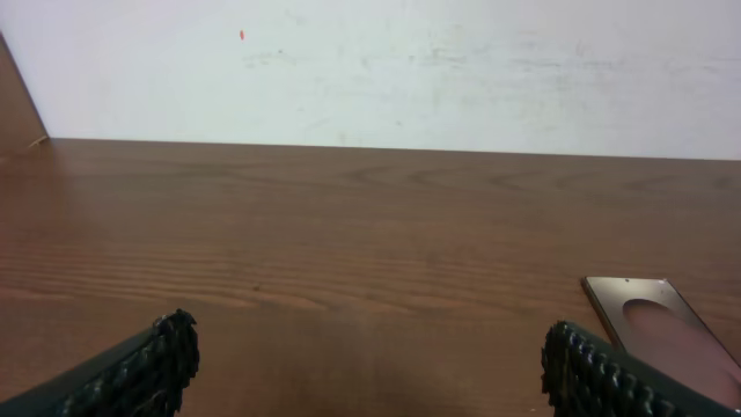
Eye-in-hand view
Input: would 40 centimeters of forward travel leave the gripper short of the phone
Write 1 for yes and 0 for no.
Output: 0
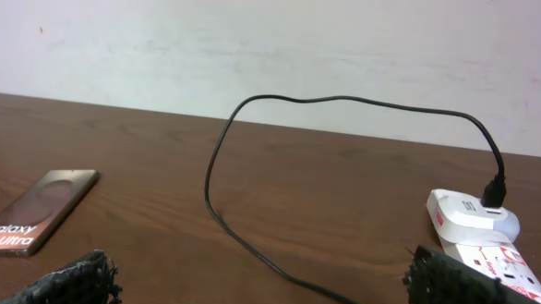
Input: would 9 centimeters of forward travel leave the gripper short of the phone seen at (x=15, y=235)
Write 1 for yes and 0 for no.
Output: 1
